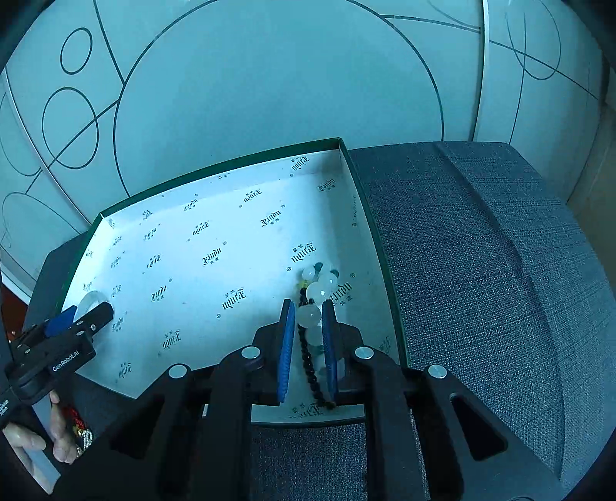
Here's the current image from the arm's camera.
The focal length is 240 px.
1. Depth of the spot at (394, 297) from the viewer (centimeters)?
10.6 centimeters
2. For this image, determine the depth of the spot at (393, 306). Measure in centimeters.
10.4 centimeters
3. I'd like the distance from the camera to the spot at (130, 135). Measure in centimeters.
22.8 centimeters
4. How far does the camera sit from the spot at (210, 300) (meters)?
0.161 meters
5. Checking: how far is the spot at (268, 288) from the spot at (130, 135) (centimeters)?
29.2 centimeters
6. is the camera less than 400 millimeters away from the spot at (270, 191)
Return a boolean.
true
